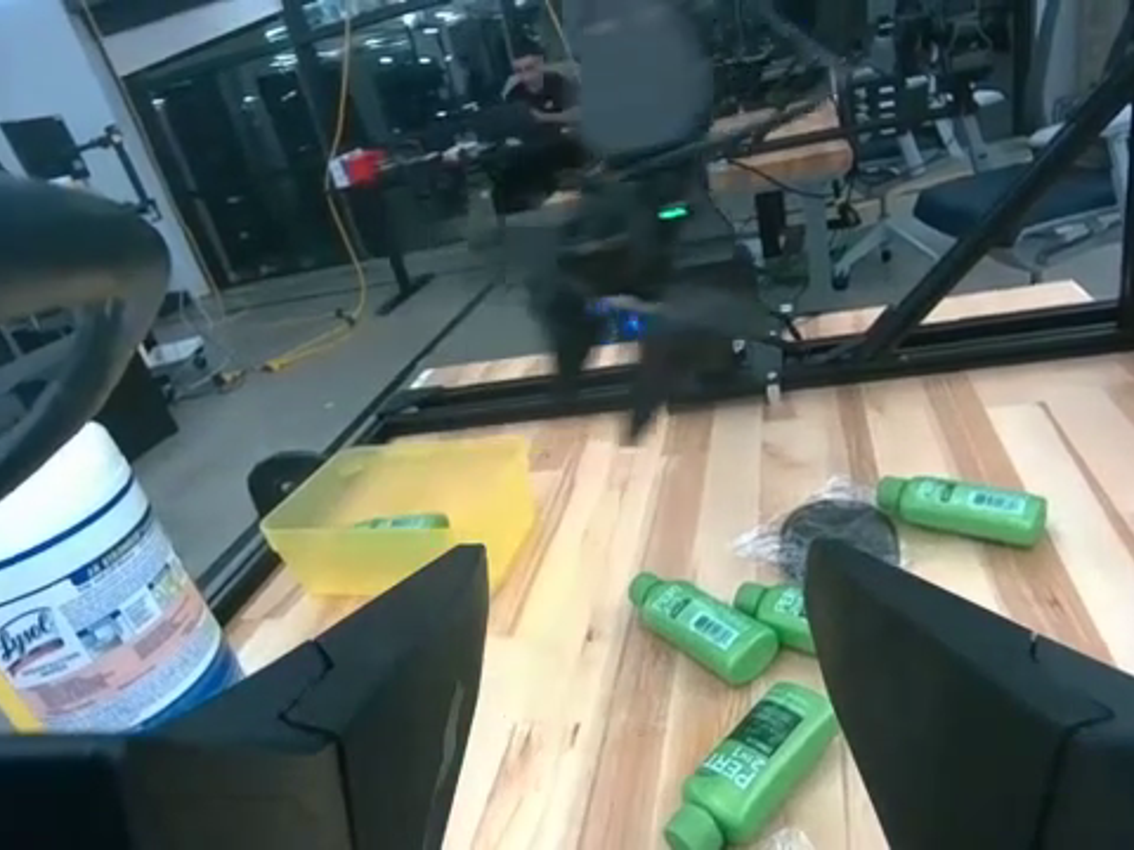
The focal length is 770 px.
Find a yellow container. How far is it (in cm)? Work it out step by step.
Position in the image: (457, 480)
Endpoints: (265, 519), (534, 513)
Size in pixels = √((534 - 265)² + (519 - 513)²) = 269 px
Physical size ≈ 20.7 cm
Distance = focal length × physical size / size in pixels = 770 × 20.7 / 269 = 59.3 cm
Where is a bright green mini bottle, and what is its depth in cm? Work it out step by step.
Position in the image: (983, 511)
Endpoints: (877, 490), (1046, 524)
Size in pixels = √((1046 - 877)² + (524 - 490)²) = 172 px
Physical size ≈ 10.3 cm
Distance = focal length × physical size / size in pixels = 770 × 10.3 / 172 = 46.1 cm
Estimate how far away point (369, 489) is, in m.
0.664
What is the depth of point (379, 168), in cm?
467.3
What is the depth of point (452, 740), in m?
0.086
